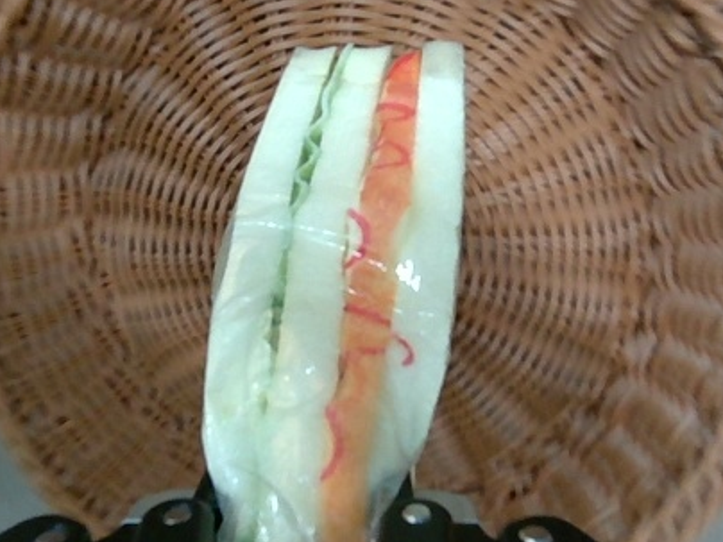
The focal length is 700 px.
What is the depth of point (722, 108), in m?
0.21
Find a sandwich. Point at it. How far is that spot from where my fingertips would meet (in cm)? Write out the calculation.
Where the fingertips would meet: at (318, 460), depth ≈ 16.3 cm
Sandwich: at (335, 338), depth ≈ 14.0 cm
Ahead = object depth − fingertip depth = 14.0 − 16.3 = -2.3 cm
Right of the fingertips ≈ 0.5 cm
Down from the fingertips ≈ -3.2 cm
Distance = √(ahead² + right² + down²) = √((-2.3)² + 0.5² + (-3.2)²) = 4.0 cm
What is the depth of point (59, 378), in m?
0.27
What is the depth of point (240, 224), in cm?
15.2
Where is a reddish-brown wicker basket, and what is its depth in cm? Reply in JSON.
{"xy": [650, 263], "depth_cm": 25.2}
